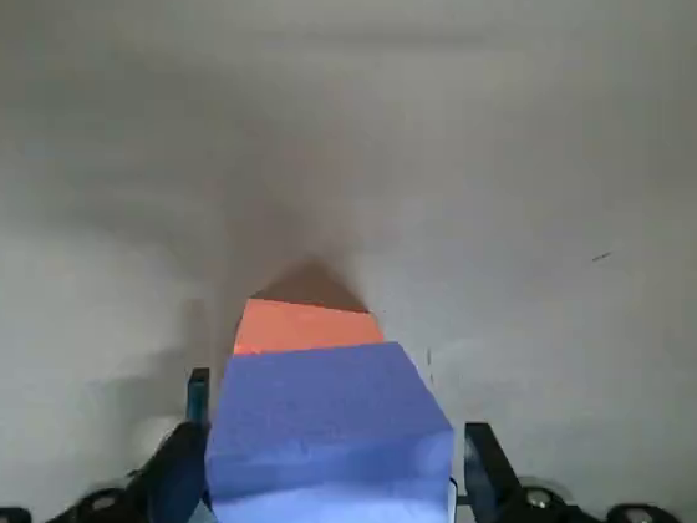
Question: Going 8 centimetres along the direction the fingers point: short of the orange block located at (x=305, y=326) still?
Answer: no

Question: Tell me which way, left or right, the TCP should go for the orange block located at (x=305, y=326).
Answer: left

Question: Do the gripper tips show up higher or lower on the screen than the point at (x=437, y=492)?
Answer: higher

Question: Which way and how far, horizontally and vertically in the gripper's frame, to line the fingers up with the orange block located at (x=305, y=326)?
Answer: left by 1.6 centimetres, then up by 2.2 centimetres

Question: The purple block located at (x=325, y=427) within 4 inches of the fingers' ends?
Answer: yes

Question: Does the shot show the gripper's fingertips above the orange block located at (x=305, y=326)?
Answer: no

